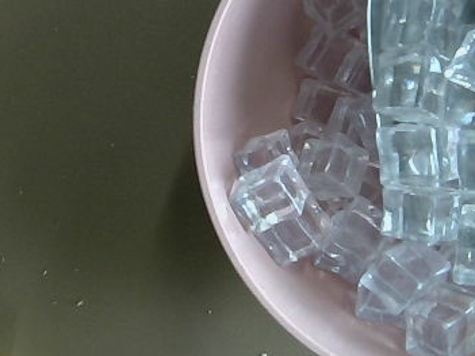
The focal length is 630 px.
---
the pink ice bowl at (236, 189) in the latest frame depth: 26 cm
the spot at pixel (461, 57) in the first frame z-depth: 23 cm
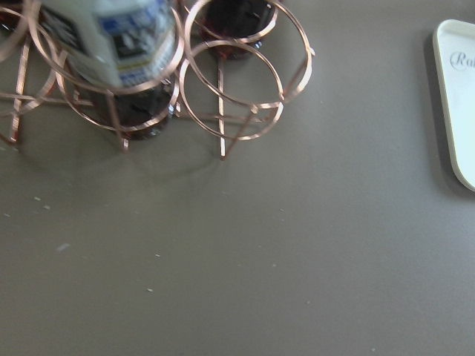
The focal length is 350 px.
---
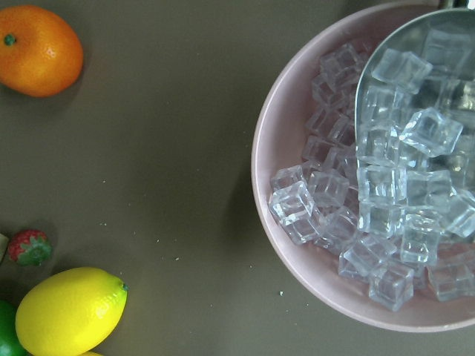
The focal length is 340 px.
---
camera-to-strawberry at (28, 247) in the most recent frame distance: 30 cm
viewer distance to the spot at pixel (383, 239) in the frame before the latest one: 34 cm
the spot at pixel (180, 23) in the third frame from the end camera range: 32 cm
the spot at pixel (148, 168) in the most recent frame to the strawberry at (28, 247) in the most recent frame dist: 12 cm
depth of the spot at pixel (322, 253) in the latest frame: 27 cm
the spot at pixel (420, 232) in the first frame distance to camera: 24 cm
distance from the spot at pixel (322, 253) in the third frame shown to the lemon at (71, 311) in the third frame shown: 20 cm
